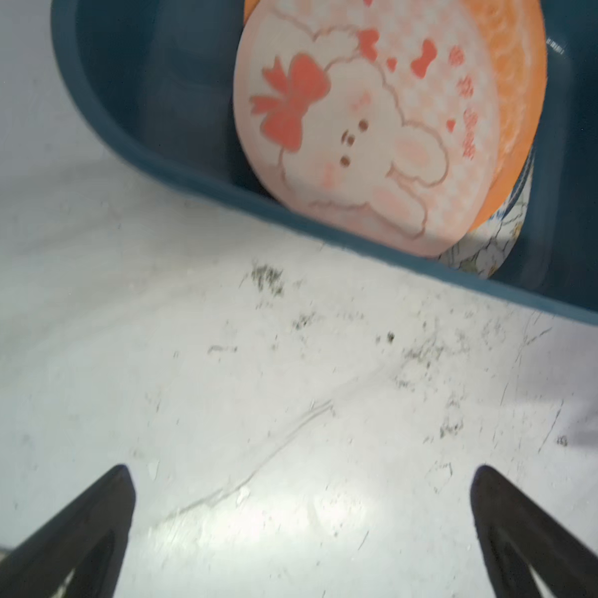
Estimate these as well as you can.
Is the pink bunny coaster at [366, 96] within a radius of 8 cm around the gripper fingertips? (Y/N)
N

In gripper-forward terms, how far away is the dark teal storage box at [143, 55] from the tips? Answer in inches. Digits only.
6.1

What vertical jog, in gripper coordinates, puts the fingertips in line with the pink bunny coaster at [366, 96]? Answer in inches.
3.8 up

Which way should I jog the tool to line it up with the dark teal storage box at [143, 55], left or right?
left

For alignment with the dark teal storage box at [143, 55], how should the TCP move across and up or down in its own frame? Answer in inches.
3.5 to the left, 4.5 up

